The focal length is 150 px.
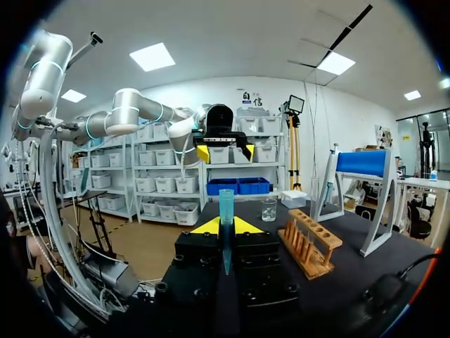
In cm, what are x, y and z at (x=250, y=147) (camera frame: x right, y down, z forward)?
(5.2, -3.7, 33.4)

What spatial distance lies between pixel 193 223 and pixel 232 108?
2.01 metres

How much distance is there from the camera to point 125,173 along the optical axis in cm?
202.5

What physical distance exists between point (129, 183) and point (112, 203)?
54.8 centimetres

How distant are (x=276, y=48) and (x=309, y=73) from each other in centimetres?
100.6

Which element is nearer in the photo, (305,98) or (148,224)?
(148,224)

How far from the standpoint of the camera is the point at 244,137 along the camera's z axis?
37.1 cm

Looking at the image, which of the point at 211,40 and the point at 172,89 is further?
the point at 172,89

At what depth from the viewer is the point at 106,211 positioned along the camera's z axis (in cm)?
207.4

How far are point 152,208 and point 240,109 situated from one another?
2.27 metres

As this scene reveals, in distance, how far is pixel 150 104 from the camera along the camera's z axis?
22.42 inches

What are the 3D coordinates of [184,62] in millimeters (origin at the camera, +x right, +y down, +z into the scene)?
(-716, -1689, 1954)

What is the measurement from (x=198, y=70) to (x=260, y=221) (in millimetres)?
2655

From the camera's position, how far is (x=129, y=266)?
2.178 ft

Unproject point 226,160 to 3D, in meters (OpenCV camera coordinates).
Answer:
(-0.024, -0.050, 1.984)

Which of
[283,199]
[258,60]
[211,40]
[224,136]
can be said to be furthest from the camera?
[258,60]

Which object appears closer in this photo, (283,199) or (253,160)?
(283,199)

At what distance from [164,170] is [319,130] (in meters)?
3.08

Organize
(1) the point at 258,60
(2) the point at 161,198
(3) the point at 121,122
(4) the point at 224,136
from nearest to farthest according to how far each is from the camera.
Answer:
(4) the point at 224,136
(3) the point at 121,122
(1) the point at 258,60
(2) the point at 161,198

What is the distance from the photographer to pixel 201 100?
8.307ft

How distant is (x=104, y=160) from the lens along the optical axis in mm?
2247

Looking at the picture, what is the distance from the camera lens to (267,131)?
200.0 cm

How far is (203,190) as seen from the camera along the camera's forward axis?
6.709 ft
